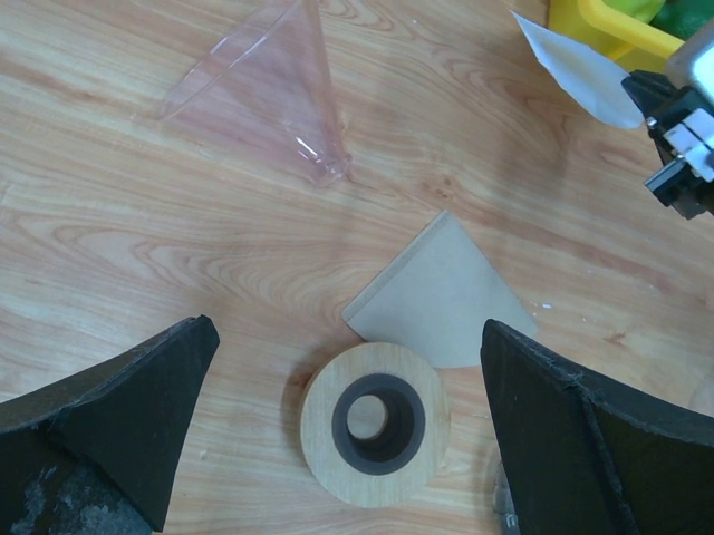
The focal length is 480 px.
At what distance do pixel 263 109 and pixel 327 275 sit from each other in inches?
4.68

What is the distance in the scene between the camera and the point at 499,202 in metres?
0.377

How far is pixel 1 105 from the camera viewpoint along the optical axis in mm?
269

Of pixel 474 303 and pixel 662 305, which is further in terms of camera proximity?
pixel 662 305

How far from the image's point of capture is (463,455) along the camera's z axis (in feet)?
1.115

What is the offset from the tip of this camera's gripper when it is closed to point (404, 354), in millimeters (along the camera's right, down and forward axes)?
(35, 37, 159)

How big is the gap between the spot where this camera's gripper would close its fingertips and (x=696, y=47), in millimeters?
176

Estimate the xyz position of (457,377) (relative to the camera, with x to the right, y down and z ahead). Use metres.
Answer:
(0.072, 0.079, 0.346)

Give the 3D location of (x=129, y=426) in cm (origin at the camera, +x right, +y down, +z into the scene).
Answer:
(-4.5, 3.2, 9.5)

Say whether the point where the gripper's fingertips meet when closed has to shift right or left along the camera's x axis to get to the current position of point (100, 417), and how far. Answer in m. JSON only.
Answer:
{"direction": "left", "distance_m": 0.040}

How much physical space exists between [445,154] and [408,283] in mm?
104

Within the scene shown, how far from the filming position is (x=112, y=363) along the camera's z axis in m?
0.102

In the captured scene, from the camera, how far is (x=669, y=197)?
0.810 ft

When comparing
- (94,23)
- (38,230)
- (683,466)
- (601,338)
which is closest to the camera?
(683,466)

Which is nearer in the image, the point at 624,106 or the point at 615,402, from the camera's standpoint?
the point at 615,402

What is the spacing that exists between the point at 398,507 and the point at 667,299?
299 mm

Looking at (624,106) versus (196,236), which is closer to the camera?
(196,236)

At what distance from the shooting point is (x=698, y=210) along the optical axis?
279mm

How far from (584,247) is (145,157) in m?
0.339

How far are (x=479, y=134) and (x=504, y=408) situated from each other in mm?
294

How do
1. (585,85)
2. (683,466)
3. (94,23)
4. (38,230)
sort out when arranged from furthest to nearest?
(585,85) → (94,23) → (38,230) → (683,466)

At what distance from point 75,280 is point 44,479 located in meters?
0.235

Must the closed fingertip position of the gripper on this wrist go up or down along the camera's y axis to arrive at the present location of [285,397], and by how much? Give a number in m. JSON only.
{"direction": "down", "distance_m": 0.063}

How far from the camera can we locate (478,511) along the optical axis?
33.8 cm

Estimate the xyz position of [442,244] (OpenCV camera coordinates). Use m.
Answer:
(0.062, -0.017, 0.354)

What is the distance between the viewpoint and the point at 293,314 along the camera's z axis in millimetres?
311

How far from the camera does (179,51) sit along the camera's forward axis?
1.006 feet
